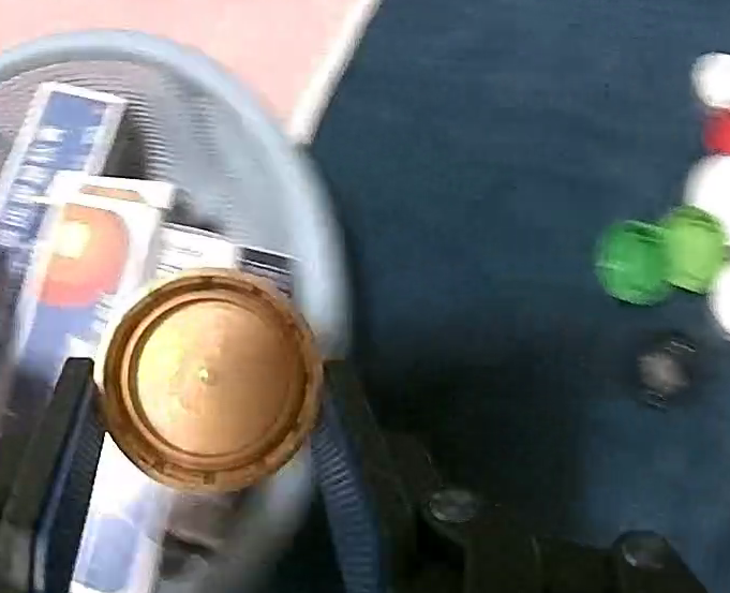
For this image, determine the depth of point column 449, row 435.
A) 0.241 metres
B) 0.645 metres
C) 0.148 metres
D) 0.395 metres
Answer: A
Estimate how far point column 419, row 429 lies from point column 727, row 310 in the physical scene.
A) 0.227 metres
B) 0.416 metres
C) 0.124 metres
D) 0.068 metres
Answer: C
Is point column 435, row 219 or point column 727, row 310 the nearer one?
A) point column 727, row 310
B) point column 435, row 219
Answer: A
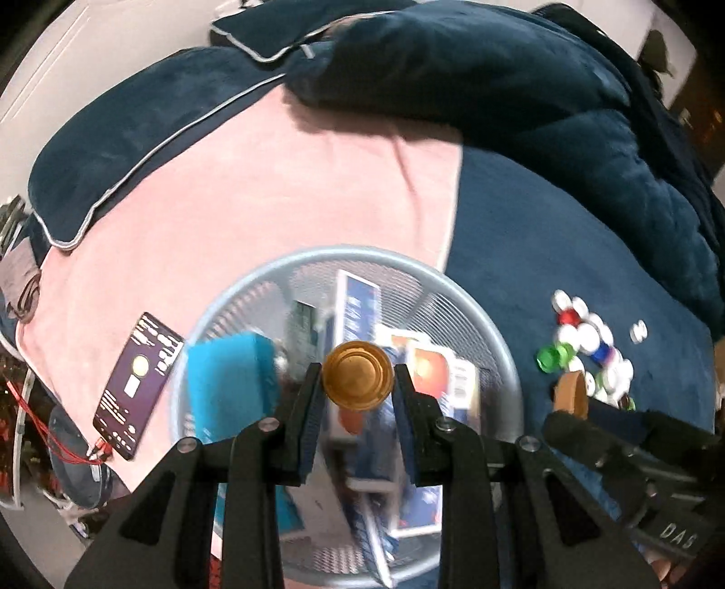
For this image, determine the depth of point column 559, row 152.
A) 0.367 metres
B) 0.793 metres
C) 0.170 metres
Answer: A
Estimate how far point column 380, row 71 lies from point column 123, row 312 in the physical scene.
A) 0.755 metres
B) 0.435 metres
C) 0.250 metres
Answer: B
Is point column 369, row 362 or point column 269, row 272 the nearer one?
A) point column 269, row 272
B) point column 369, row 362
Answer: B
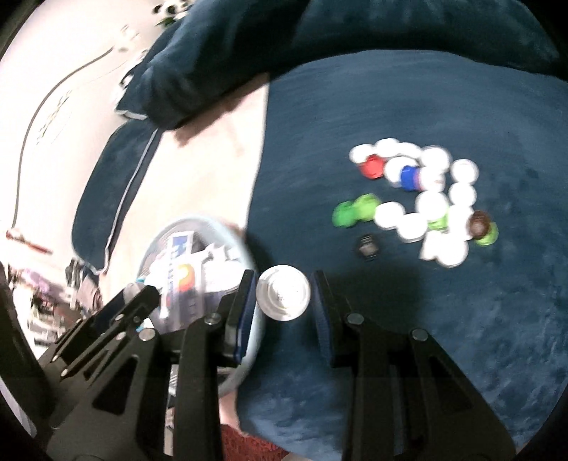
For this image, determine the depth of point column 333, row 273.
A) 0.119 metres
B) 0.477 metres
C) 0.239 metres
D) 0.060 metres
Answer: C
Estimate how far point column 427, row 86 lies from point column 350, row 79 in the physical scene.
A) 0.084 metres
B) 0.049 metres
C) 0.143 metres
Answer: C
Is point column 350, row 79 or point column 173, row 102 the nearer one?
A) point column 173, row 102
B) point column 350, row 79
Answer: B
